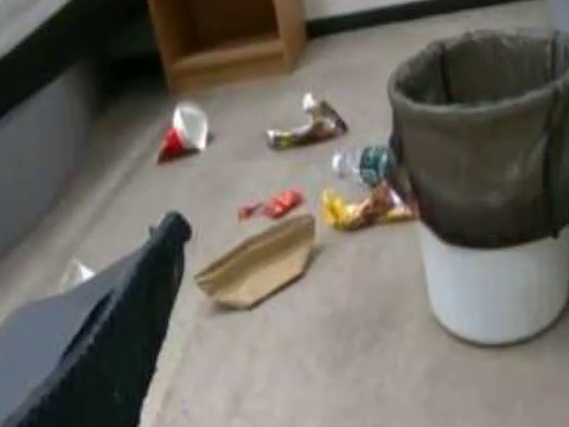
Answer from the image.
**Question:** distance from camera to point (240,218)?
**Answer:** Estimated at 125 centimeters.

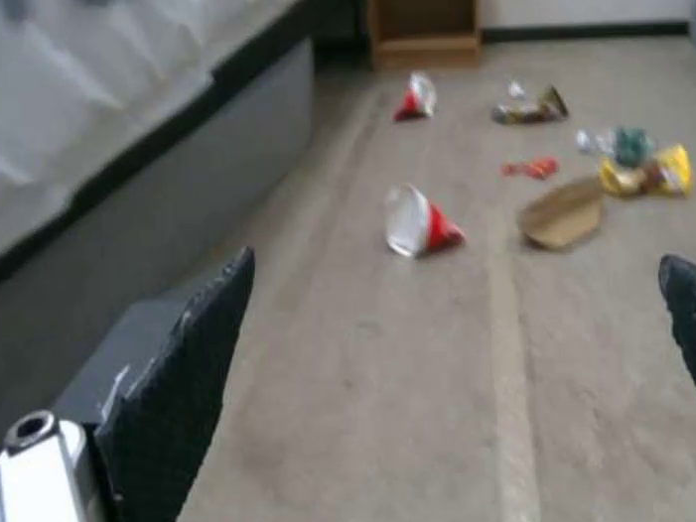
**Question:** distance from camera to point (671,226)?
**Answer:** Estimated at 80 centimeters.

